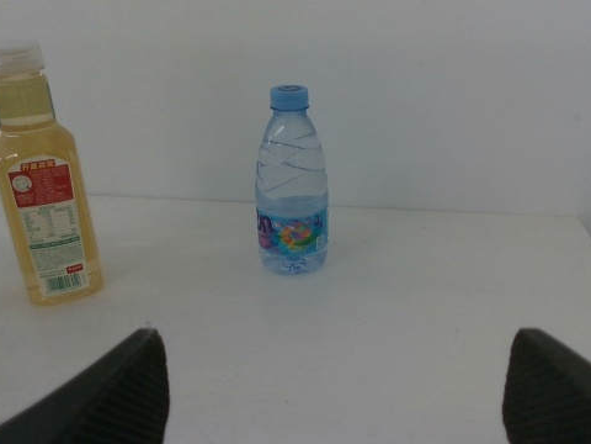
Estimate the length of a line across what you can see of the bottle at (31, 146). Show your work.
Physical size ≈ 20.5 cm
Endpoints: (5, 42), (69, 299)
Apparent size = √((69 − 5)² + (299 − 42)²) = 265 px
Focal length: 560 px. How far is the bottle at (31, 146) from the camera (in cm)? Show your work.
Distance = focal length × physical size / apparent size = 560 × 20.5 / 265 = 43.3 cm
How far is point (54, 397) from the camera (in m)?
0.087
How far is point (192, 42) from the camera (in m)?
0.587
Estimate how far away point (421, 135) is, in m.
0.599
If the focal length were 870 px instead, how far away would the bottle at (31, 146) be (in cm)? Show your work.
Distance = focal length × physical size / apparent size = 870 × 20.5 / 265 = 67.3 cm
